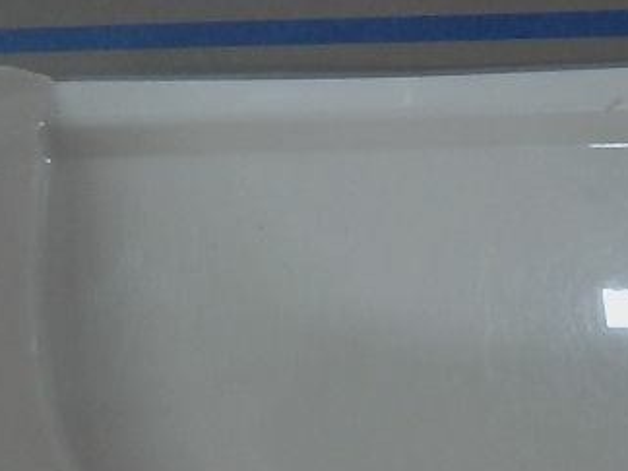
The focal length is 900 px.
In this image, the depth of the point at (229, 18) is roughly 29.0 cm.
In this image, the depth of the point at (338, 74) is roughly 27.0 cm.
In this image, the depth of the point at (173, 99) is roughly 26.1 cm.
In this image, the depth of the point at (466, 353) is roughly 21.8 cm.
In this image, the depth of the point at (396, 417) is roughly 21.4 cm.
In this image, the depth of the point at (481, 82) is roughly 24.8 cm.
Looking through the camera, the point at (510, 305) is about 22.2 cm away.
